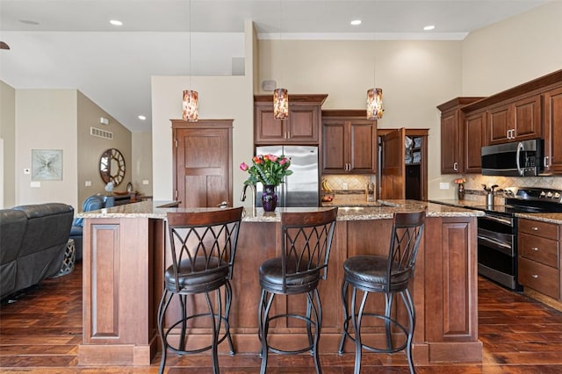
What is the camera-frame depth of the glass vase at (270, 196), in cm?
228.7
